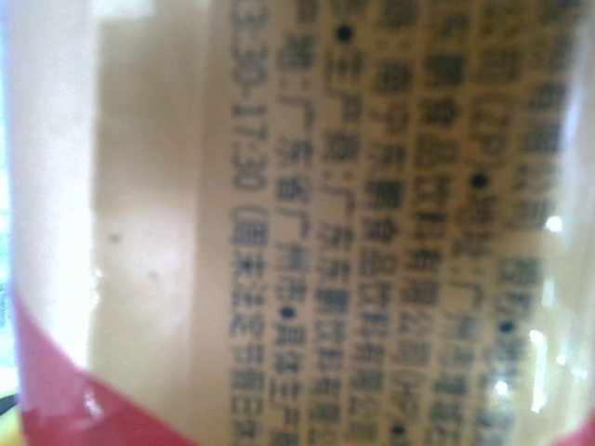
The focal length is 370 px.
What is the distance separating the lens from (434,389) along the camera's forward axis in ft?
0.191

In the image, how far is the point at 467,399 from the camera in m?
0.057

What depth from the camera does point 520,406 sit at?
5.9cm

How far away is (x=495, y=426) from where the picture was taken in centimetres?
5.8

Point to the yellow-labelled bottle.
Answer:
(372, 223)
